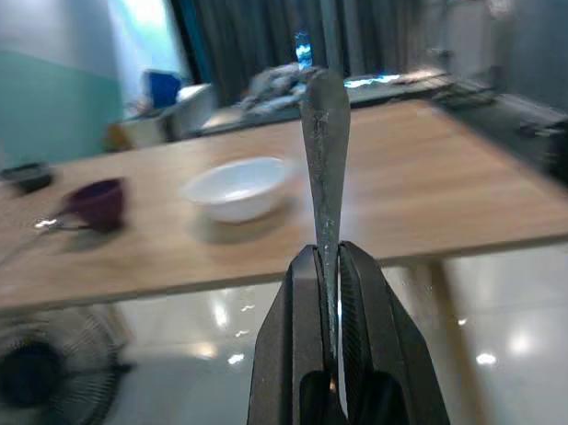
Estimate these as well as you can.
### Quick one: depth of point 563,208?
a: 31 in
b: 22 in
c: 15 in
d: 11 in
c

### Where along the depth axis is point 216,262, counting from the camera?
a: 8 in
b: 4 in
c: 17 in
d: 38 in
c

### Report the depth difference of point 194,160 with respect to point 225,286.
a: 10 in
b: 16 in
b

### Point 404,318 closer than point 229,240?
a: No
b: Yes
b

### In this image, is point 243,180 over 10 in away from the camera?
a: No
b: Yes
b

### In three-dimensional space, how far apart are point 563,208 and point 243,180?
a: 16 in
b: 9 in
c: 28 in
a

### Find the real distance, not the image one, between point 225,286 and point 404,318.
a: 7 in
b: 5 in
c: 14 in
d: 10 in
c

